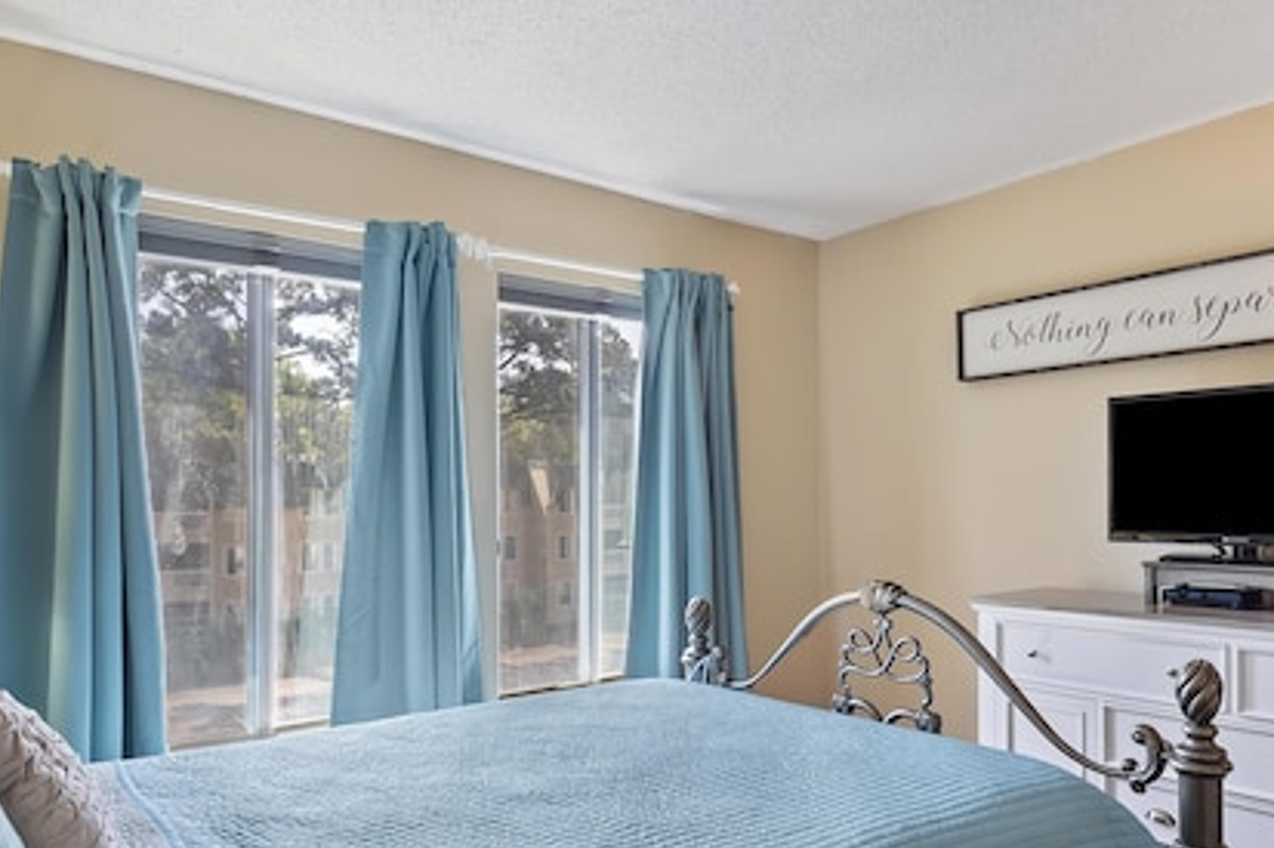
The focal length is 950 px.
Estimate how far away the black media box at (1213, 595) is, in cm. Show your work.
Edge pixels: (1160, 593), (1264, 599)
Real span ≈ 29.0 cm
Span in pixels = sqrt((1264 - 1160)^2 + (599 - 593)^2) = 104 px
Depth = focal length * real span / span in pixels = 950 * 29.0 / 104 = 264.9 cm
